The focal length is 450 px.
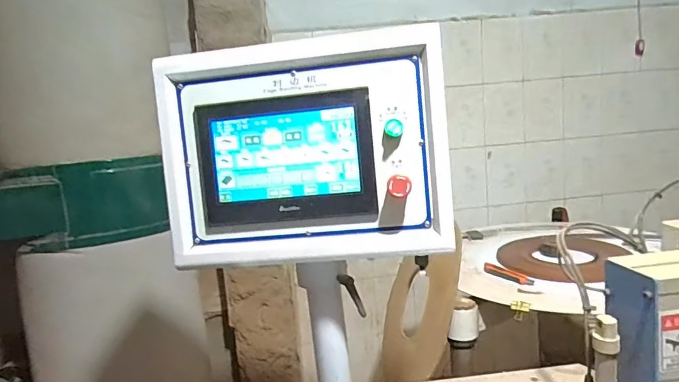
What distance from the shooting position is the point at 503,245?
1.40 m

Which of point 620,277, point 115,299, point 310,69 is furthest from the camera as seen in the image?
point 115,299

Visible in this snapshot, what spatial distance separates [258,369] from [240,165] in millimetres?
1579

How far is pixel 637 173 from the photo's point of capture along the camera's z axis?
7.327 feet

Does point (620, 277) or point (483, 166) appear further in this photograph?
point (483, 166)

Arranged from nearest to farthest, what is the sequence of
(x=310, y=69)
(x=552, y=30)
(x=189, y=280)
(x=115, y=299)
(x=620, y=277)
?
(x=620, y=277), (x=310, y=69), (x=115, y=299), (x=189, y=280), (x=552, y=30)

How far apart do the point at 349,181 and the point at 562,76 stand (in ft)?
6.76

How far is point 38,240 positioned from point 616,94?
2678mm

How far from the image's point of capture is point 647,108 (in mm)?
2344

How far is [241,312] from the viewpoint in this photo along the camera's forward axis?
2.03 m

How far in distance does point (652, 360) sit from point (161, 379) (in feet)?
5.91

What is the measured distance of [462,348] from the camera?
110.7 cm

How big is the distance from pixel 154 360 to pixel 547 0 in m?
2.47

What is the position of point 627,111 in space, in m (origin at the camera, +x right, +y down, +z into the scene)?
(1.526, -0.423, 2.371)

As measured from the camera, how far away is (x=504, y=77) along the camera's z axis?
2.26 m

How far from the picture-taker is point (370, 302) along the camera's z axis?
7.583ft

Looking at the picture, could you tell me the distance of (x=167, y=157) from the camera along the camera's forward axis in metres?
0.71

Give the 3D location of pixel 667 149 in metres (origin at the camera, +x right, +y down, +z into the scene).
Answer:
(1.590, -0.203, 2.163)

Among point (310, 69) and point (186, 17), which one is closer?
point (310, 69)

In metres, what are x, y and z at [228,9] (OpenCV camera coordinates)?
(-0.471, -0.767, 1.892)

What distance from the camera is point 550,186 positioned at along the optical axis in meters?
2.33

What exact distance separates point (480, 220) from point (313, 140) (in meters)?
1.84

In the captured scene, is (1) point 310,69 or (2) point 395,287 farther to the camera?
(2) point 395,287
